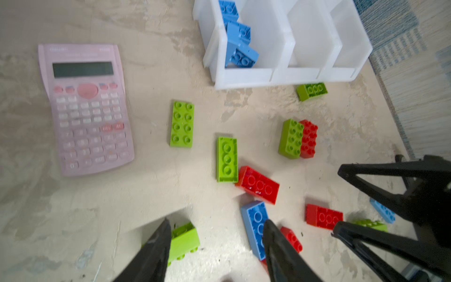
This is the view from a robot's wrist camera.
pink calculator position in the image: [85, 110]
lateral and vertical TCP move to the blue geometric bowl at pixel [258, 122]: Not in this picture.
